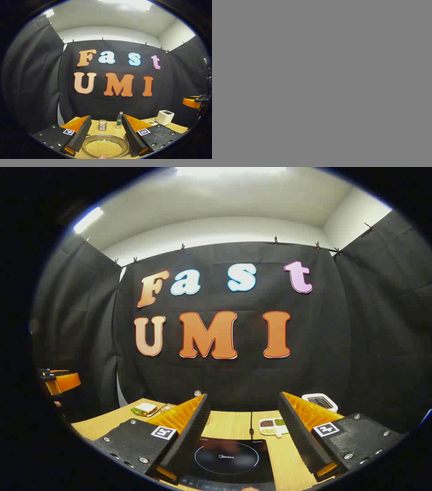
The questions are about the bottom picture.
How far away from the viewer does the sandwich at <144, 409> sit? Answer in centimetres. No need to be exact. 64 centimetres
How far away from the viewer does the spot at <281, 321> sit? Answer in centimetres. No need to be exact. 82 centimetres
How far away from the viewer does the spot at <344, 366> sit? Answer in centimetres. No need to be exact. 66 centimetres
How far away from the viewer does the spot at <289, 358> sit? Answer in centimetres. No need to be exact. 77 centimetres
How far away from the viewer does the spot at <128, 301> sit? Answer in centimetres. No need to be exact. 105 centimetres
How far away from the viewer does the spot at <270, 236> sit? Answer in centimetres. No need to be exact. 101 centimetres
